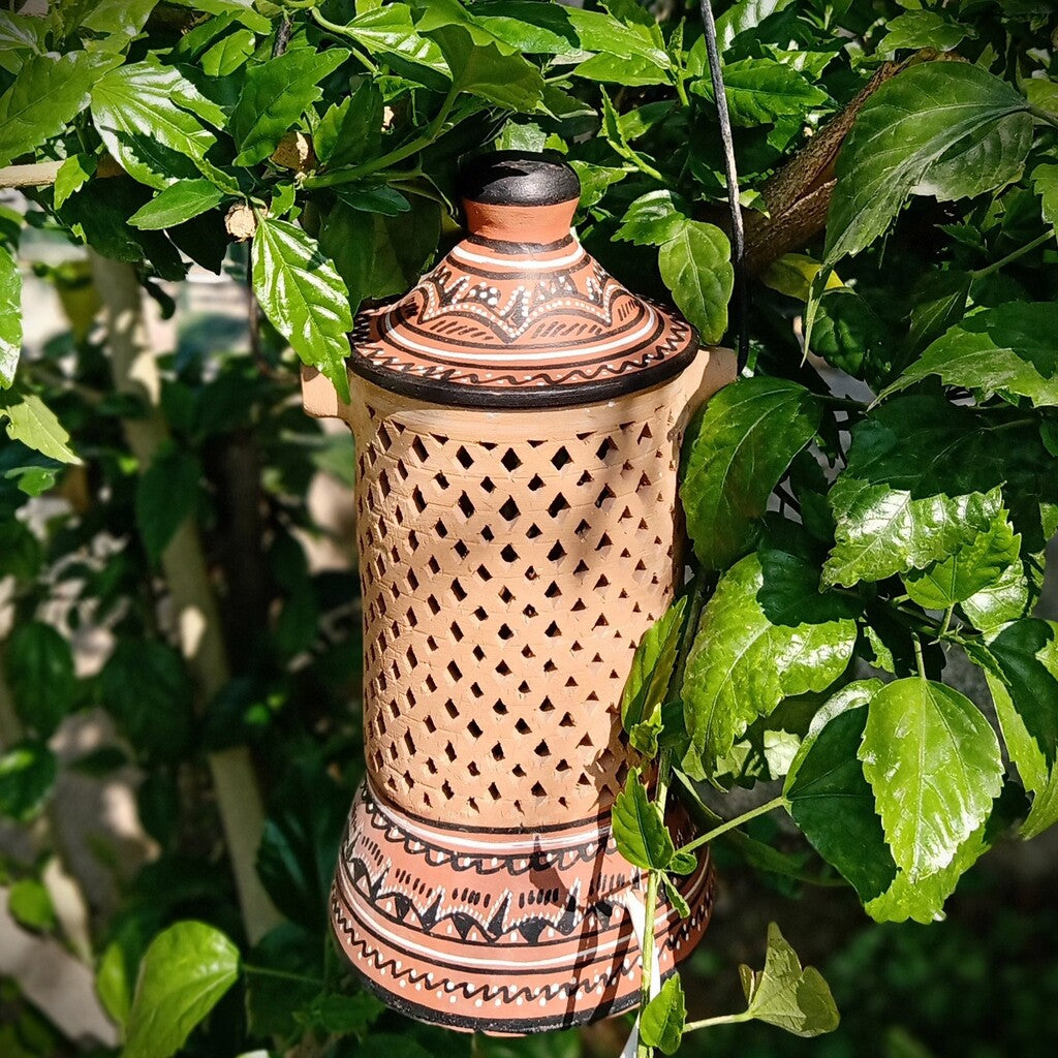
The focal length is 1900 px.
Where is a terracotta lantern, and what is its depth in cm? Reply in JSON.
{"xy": [514, 616], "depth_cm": 63.3}
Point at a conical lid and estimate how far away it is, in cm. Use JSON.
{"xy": [521, 307], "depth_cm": 61.8}
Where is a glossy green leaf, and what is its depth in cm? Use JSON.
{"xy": [759, 650], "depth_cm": 61.2}
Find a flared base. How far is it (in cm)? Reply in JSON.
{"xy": [502, 918], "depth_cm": 65.7}
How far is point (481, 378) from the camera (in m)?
0.60
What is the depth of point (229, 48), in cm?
61.4
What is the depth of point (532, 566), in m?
0.63
